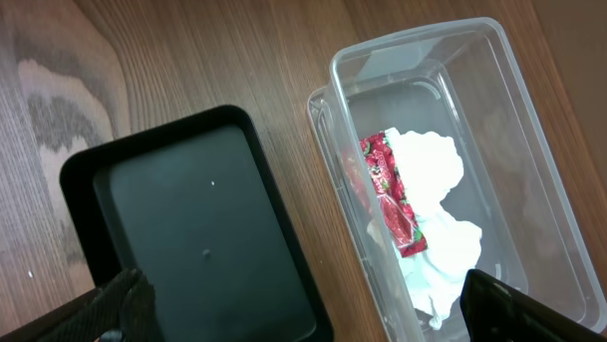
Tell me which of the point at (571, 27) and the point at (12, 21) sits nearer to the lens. point at (12, 21)
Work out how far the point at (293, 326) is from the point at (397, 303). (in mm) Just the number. 114
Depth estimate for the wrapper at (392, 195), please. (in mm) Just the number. 350
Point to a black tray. (202, 231)
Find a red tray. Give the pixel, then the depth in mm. not in the image
